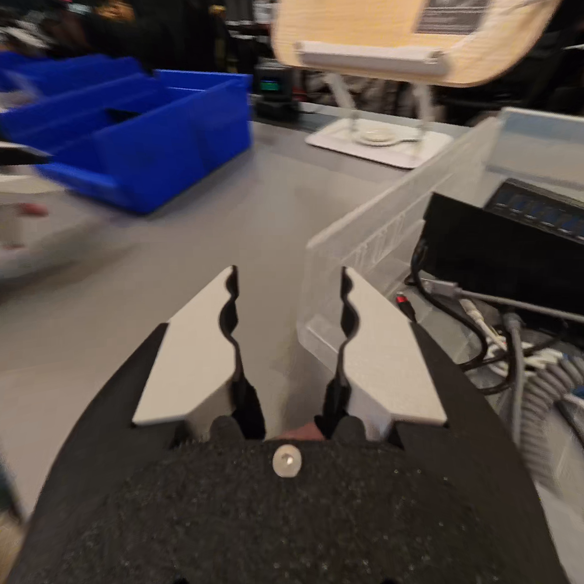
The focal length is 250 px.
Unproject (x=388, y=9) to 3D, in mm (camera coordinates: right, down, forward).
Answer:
(117, -343, 298)

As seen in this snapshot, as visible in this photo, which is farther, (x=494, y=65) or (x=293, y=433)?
(x=494, y=65)

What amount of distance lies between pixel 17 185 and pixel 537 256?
15.69 inches

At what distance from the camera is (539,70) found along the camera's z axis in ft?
3.823

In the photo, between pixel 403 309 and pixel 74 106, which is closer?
pixel 403 309

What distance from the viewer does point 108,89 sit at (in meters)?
0.407

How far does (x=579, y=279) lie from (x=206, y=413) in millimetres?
234

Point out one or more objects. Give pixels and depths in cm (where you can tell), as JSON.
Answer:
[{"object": "clear plastic bin", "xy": [379, 227]}, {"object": "black USB hub", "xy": [505, 249], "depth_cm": 17.4}, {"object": "red-tipped plug", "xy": [403, 300], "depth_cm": 21.1}]

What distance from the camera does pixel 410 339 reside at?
0.274ft

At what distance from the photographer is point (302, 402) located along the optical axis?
0.171 meters

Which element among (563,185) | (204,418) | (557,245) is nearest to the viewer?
(204,418)

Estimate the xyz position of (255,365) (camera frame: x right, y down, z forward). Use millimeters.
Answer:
(-29, 57, 190)

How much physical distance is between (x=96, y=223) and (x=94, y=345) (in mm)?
208

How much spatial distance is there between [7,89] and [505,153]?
174.1cm

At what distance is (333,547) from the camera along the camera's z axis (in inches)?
1.55

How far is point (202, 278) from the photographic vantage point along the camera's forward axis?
0.253 m

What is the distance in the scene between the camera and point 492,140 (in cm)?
26.9

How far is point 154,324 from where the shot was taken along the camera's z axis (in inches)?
8.63
